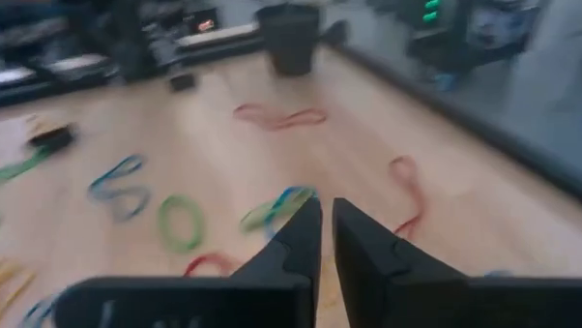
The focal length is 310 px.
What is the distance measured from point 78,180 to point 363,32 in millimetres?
3234

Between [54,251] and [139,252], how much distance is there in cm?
8.6

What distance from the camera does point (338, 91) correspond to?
1.695 feet

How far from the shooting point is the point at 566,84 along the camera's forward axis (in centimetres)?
217.8

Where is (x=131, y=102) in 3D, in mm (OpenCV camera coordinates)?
(-268, -104, 534)

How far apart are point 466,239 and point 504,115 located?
82.16 inches

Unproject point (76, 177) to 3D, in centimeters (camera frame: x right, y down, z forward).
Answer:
(-26.3, 1.7, 38.9)

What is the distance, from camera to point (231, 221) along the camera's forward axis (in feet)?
1.045

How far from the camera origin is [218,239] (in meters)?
0.302

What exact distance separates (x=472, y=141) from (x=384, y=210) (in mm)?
171

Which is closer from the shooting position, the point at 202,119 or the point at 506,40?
the point at 202,119

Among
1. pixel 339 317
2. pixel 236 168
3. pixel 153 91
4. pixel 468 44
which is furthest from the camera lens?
pixel 468 44

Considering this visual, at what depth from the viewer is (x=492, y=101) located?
6.856ft

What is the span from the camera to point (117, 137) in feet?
1.484

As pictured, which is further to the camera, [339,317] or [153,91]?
[153,91]

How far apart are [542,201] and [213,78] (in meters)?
0.521

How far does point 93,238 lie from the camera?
314 mm

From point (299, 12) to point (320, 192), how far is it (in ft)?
1.168

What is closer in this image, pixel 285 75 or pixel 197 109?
pixel 197 109

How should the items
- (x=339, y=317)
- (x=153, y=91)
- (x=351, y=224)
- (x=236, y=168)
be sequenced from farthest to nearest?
(x=153, y=91) > (x=236, y=168) > (x=339, y=317) > (x=351, y=224)

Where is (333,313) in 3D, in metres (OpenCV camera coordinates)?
(0.032, 0.115, 0.239)

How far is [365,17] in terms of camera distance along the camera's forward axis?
3.503 m

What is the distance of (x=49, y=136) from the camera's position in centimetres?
43.2
